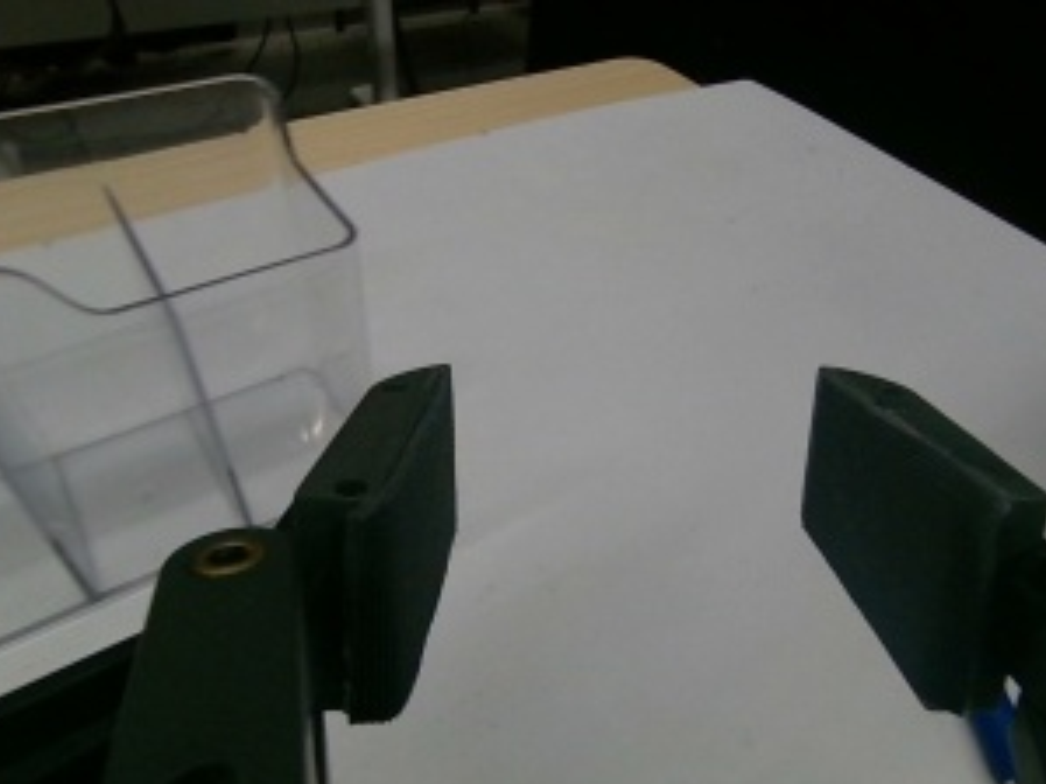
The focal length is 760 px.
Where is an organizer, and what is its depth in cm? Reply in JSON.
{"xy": [103, 344], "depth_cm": 15.3}
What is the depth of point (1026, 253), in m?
0.37
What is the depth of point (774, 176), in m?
0.39
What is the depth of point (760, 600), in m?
0.22
